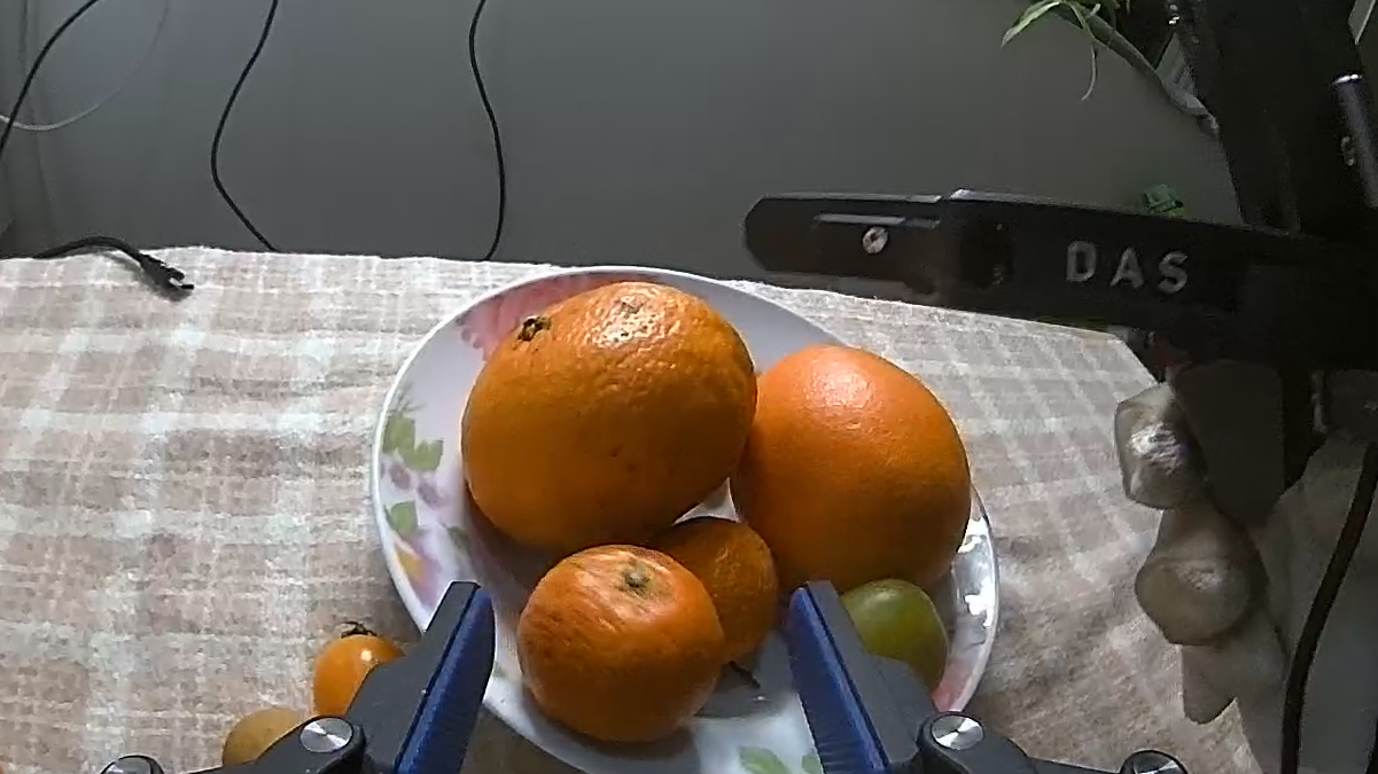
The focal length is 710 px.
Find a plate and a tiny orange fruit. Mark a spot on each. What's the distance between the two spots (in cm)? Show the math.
Plate: pixel (747, 748), depth ≈ 14.2 cm
Tiny orange fruit: pixel (620, 645), depth ≈ 11.9 cm
Difference in the image plane ≈ 4.3 cm
Depth difference = 14.2 - 11.9 = 2.3 cm
Total distance = √(difference in the image plane² + depth difference²) = √(4.3² + 2.3²) = 4.9 cm
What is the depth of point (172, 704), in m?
0.130
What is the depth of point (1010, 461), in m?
0.285
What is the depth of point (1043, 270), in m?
0.097
